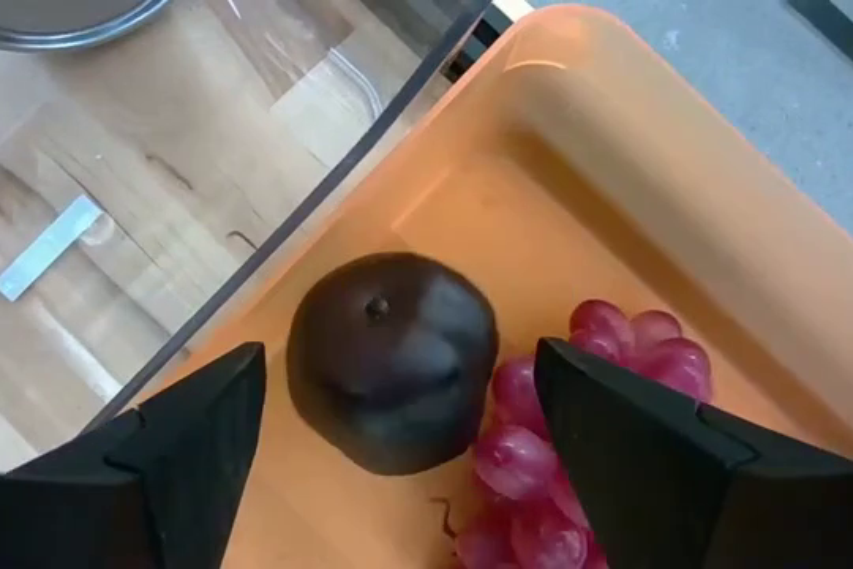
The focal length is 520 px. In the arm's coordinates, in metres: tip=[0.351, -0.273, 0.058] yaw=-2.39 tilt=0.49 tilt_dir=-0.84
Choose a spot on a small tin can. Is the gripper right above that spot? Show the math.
Small tin can: pixel (7, 24)
Spot straight below the gripper: (410, 367)
Error right in the image ≈ -0.117 m
Error up in the image ≈ 0.100 m
Image right, in the arm's axes = (cos(yaw), sin(yaw)) = (cos(-2.39), sin(-2.39)) = (-0.731, -0.683)
Image up, in the arm's axes = (-sin(yaw), cos(yaw)) = (0.683, -0.731)
Move = error right * image right + error up * image up = -0.117 * (-0.731, -0.683) + 0.100 * (0.683, -0.731) = (0.154, 0.007) m
Target = tip + move = (0.351, -0.273) + (0.154, 0.007) = (0.505, -0.266) m
Length of the move = sqrt(0.154^2 + 0.007^2) = 0.154 m
Lined up (within 0.02 m)? 0.154 >= 0.02, so no
